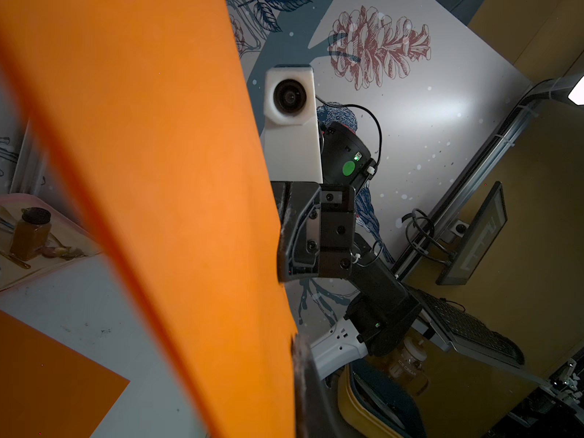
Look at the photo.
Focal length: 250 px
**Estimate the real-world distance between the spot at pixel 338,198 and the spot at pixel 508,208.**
794 millimetres

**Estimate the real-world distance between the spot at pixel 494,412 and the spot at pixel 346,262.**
1180 millimetres

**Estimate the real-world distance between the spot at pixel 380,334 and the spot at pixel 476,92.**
585 millimetres

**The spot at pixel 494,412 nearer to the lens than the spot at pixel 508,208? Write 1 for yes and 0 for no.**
0

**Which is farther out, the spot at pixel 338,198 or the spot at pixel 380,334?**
the spot at pixel 380,334

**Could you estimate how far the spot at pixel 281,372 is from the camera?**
78 millimetres

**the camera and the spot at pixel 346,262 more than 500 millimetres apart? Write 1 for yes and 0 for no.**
0

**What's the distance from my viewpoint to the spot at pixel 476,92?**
594 millimetres

